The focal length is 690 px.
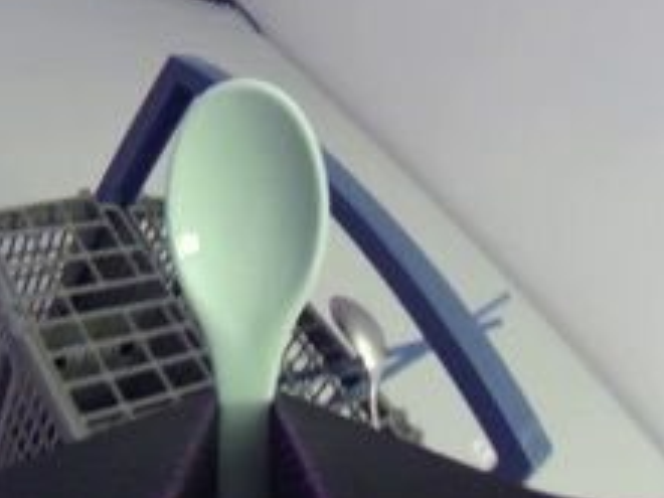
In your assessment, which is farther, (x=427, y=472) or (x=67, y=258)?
(x=67, y=258)

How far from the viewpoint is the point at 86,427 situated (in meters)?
0.219

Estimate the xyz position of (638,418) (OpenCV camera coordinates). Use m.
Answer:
(0.348, 0.189, 0.704)

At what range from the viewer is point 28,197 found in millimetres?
469

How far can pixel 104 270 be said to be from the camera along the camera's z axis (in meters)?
0.289

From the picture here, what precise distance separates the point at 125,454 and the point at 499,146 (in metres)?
0.774

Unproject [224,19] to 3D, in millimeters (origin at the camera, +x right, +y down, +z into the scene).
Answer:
(-158, -348, 990)

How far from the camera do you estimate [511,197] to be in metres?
0.791

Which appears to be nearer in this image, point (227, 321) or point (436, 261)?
point (227, 321)

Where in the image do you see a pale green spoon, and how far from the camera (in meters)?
[242, 218], 0.104 meters

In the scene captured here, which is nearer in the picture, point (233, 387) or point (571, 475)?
point (233, 387)

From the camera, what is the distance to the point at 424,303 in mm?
205

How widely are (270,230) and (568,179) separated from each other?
2.294ft

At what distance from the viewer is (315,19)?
953mm

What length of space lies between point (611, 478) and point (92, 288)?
523 millimetres

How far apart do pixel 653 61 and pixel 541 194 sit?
20.0 centimetres

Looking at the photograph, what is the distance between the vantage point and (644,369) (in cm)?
69.9

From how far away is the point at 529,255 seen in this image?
781 millimetres
